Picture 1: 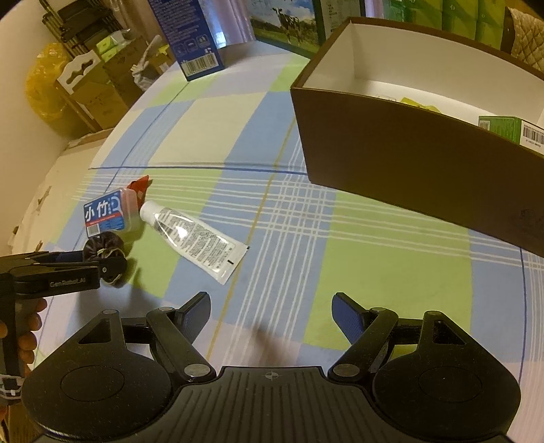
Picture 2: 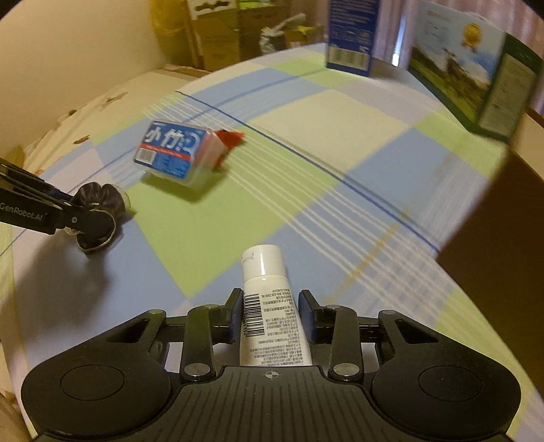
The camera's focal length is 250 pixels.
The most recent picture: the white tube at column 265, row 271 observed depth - 5.5 in
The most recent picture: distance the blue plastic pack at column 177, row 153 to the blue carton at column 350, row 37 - 15.4 in
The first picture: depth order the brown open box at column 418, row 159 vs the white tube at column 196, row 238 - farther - the white tube
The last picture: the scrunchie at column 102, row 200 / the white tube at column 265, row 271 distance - 6.3 in
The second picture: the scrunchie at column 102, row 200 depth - 7.4 in
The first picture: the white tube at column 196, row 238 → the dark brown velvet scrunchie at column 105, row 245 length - 4.7 in
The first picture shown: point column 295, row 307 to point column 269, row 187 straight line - 5.4 in
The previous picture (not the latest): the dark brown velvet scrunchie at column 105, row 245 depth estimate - 10.2 in
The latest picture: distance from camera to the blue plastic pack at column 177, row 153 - 8.2 in
